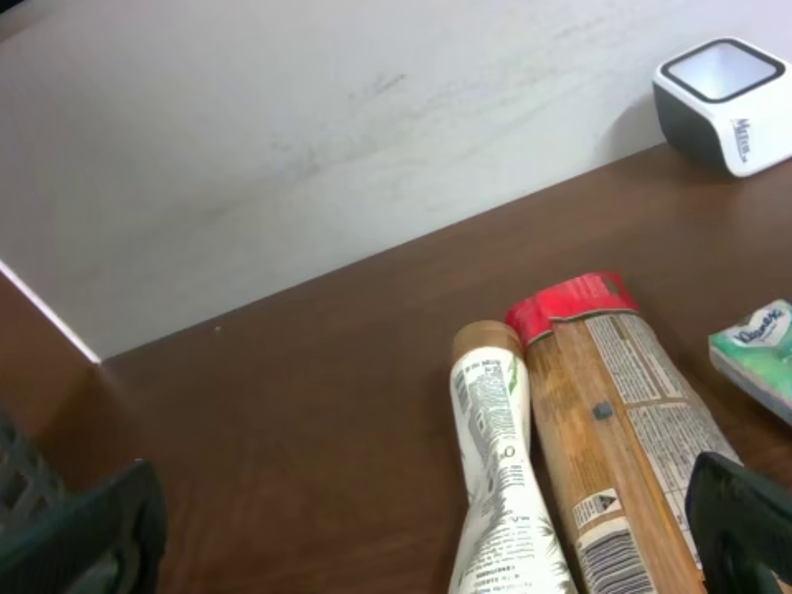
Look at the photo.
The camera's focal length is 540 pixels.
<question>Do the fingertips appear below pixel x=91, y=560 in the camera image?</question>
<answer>no</answer>
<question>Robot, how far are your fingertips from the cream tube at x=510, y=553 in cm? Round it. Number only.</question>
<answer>15</answer>
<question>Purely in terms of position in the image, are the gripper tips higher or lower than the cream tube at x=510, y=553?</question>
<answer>higher</answer>
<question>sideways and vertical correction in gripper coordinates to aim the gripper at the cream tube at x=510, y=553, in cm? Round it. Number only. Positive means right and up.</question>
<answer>(3, -12)</answer>
